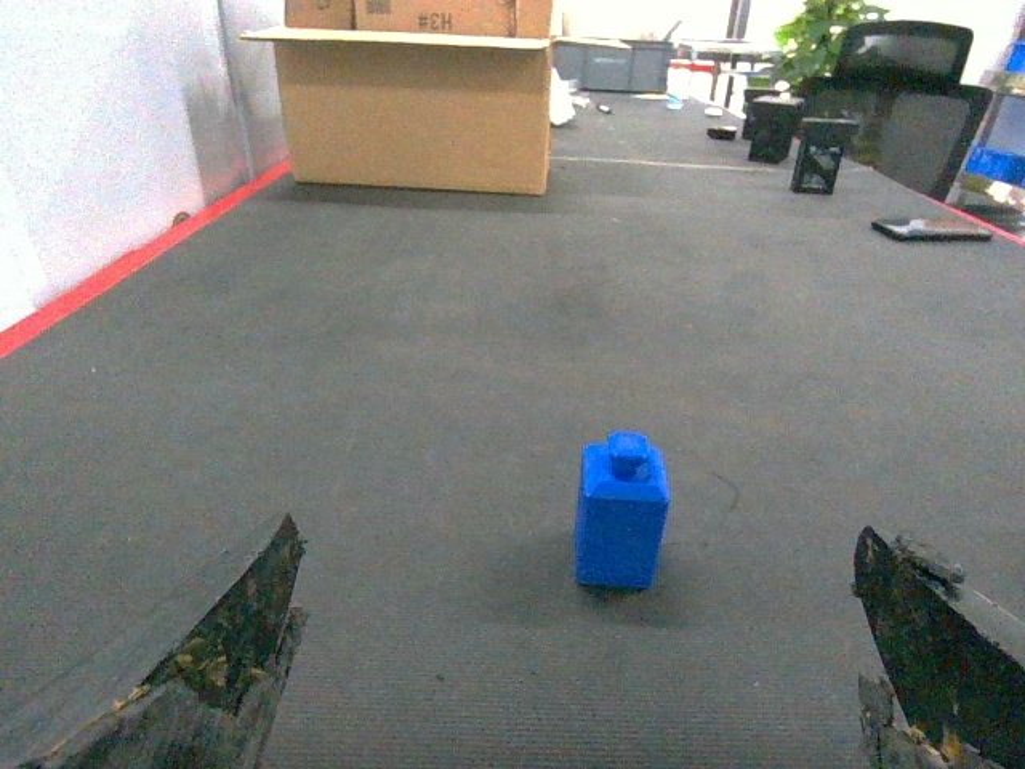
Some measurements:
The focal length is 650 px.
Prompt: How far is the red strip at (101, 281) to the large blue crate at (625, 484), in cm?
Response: 71.8

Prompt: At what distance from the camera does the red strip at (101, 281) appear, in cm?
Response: 76.1

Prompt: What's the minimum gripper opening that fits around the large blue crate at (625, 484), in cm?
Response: 4.7

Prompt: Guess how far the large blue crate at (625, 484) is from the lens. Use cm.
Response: 34.3

